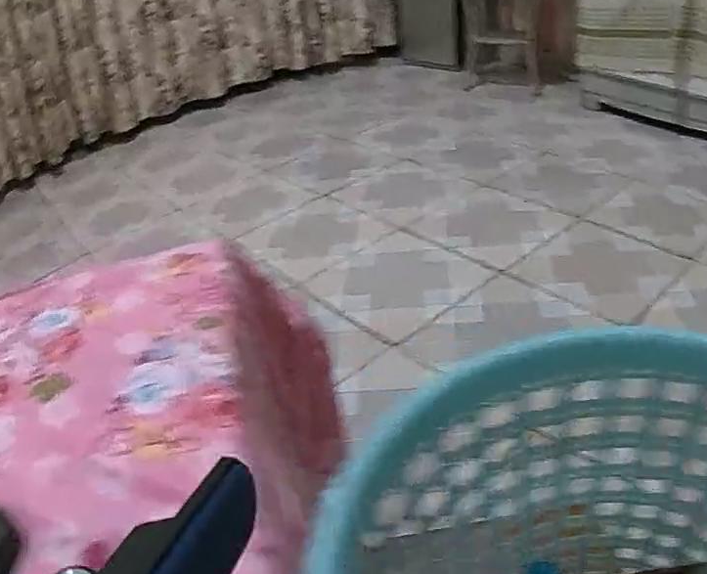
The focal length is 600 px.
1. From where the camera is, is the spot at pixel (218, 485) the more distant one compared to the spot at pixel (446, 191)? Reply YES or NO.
NO.
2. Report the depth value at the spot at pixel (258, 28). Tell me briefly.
Roughly 252 cm.
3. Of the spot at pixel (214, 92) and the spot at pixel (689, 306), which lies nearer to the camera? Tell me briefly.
The spot at pixel (689, 306) is closer.
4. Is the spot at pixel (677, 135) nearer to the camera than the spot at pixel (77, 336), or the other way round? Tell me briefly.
The spot at pixel (77, 336) is the nearer one.
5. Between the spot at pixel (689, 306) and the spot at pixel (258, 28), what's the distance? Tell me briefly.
approx 220 cm
